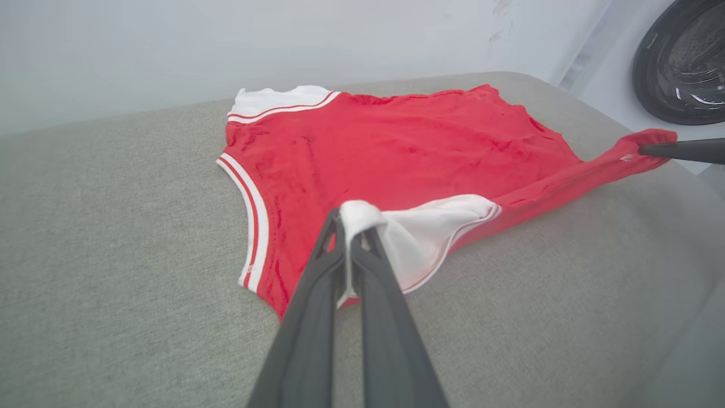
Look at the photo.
<question>At what distance from the camera does point (x=481, y=246) appear? Round it.</question>
<answer>Point (x=481, y=246) sits about 26 cm away.</answer>
<question>Identify the one closer to the camera: point (x=332, y=94) or point (x=155, y=282).</question>
<answer>Point (x=155, y=282) is nearer the lens.</answer>
<question>What's the depth of point (x=110, y=381) in this frame? Round it.</question>
<answer>The camera is 16 cm from point (x=110, y=381).</answer>
<question>Can you tell how far point (x=271, y=52) is from the camera? Round it.</question>
<answer>Around 55 cm.</answer>
<question>What is the range offset of point (x=348, y=72) behind point (x=50, y=202)? Round it.</question>
<answer>Point (x=348, y=72) is farther by 42 cm.</answer>
<question>Find the real distance, not the image one, between point (x=481, y=246) and point (x=155, y=282). Round it.</question>
<answer>My estimate is 27 cm.</answer>
